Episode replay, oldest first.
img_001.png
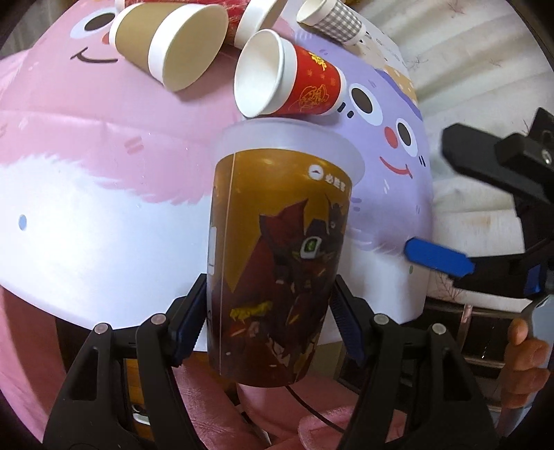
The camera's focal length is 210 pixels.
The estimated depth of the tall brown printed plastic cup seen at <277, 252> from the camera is 0.079 m.
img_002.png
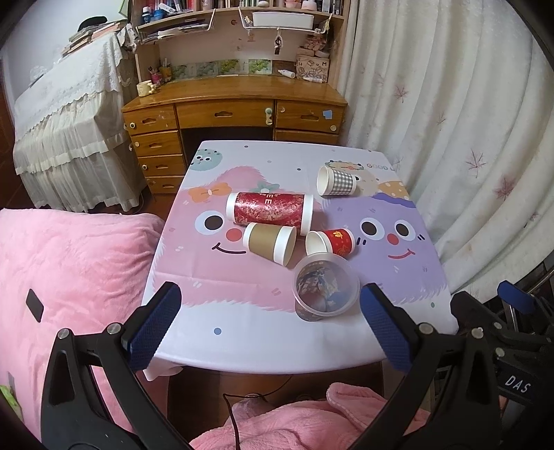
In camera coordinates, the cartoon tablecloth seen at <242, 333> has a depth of 0.356 m.
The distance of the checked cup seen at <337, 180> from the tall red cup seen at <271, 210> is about 0.227 m.
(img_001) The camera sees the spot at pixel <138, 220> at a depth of 0.126 m.
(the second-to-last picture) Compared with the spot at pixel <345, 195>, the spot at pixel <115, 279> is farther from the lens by 0.023 m.
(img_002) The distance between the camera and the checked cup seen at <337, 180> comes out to 0.564 m.
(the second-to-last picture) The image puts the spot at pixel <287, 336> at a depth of 0.082 m.
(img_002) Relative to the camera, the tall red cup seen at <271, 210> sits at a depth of 0.464 m.
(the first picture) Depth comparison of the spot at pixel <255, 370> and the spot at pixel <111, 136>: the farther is the spot at pixel <111, 136>.
